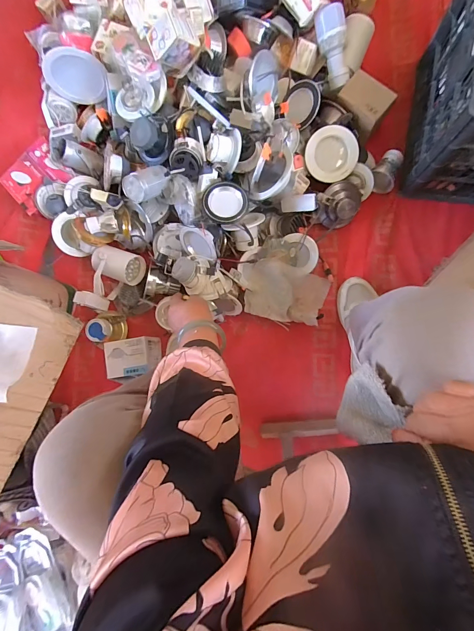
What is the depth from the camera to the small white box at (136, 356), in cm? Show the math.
Edges: (104, 356), (162, 356)
Real span across the view ~ 13.2 cm
Span in pixels = 162 - 104 = 58 px
Focal length ~ 320 px
Depth = focal length * real span / span in pixels = 320 * 13.2 / 58 = 72.8 cm
